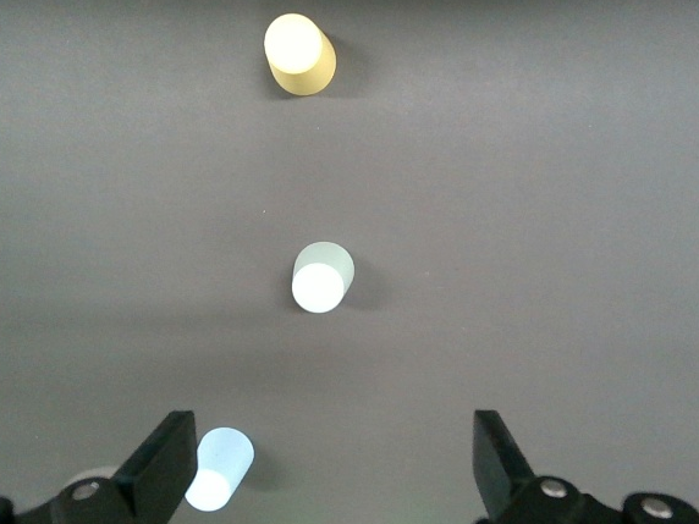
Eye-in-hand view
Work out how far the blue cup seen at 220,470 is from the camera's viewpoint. 57.2 centimetres
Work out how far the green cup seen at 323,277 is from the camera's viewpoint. 49.8 centimetres
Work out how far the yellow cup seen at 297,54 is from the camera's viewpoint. 46.4 centimetres
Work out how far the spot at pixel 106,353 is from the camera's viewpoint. 62.6 centimetres
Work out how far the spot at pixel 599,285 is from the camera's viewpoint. 58.7 centimetres
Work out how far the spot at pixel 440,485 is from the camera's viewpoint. 65.2 centimetres
